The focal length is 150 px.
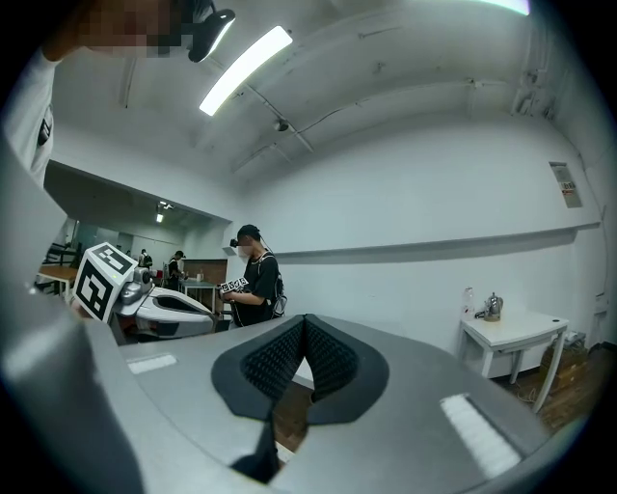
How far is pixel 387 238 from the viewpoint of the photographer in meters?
1.25

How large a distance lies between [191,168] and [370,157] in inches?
106.75

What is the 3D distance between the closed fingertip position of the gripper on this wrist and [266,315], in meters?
1.14

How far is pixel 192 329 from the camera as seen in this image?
14.1 centimetres

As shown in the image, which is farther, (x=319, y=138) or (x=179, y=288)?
(x=179, y=288)

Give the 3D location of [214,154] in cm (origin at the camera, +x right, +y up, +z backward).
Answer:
(-171.9, 165.7, -214.2)

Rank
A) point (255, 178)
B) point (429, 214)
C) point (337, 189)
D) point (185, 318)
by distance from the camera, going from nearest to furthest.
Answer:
point (185, 318) < point (429, 214) < point (337, 189) < point (255, 178)

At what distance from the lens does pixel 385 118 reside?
4.478ft

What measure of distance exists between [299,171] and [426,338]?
255.5cm

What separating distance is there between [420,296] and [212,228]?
451.4 cm

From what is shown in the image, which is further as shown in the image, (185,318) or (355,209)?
(355,209)

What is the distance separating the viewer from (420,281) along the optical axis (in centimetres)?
112.9

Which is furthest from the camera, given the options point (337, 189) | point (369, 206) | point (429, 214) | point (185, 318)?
point (337, 189)

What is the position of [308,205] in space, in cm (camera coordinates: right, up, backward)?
(-0.4, 50.5, -183.5)

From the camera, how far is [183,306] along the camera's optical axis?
0.580 feet

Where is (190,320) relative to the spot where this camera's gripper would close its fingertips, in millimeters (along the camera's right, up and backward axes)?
(-141, -42, -34)

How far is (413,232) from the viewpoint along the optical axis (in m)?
1.13

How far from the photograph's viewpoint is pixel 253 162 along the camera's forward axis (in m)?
2.32

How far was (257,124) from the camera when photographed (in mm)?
1685

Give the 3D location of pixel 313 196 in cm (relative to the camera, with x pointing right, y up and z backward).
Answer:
(7.0, 62.7, -181.0)

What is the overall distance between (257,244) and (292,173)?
148.7cm

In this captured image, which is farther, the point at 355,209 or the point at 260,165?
the point at 260,165

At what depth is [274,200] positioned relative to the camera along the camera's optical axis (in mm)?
2239

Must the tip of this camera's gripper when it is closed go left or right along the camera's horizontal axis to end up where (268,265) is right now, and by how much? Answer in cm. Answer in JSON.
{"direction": "left", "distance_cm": 29.4}

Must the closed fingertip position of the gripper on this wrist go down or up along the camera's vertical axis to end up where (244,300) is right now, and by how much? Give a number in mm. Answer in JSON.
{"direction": "down", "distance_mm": 338}

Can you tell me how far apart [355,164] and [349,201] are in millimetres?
491

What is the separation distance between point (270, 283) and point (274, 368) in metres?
1.04
